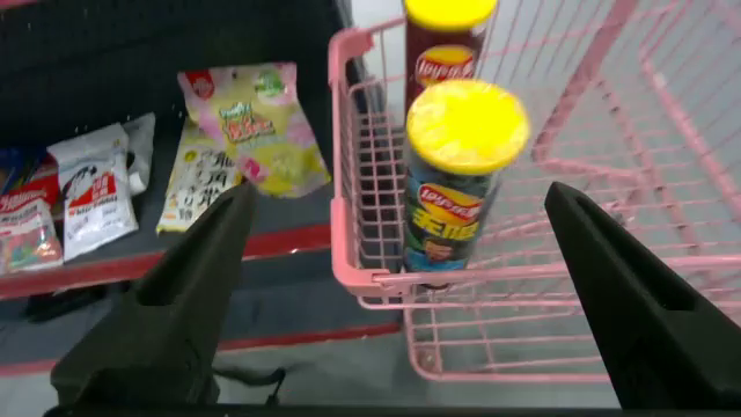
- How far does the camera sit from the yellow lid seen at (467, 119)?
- It's about 8.1 inches away.
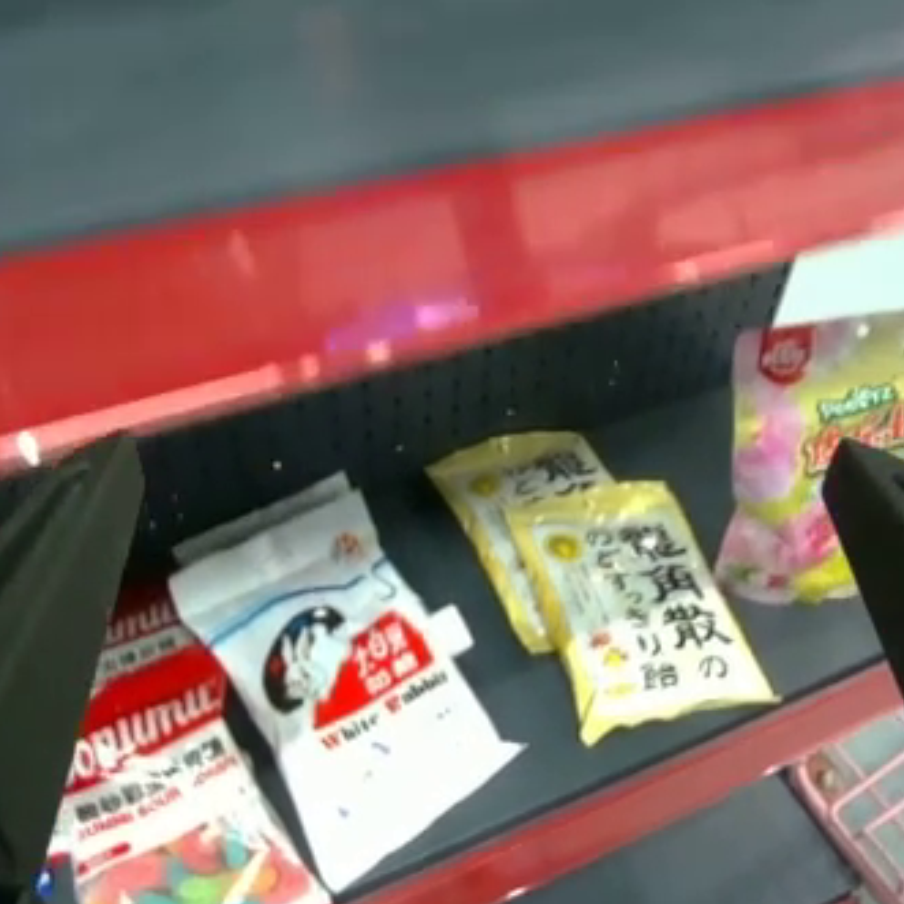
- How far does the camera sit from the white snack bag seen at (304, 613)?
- It's about 22.4 inches away.
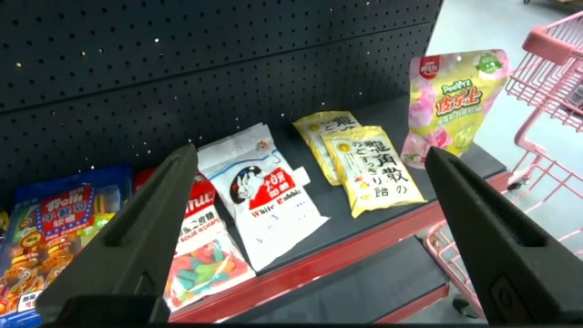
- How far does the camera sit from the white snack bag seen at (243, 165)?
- It's about 19.7 inches away.
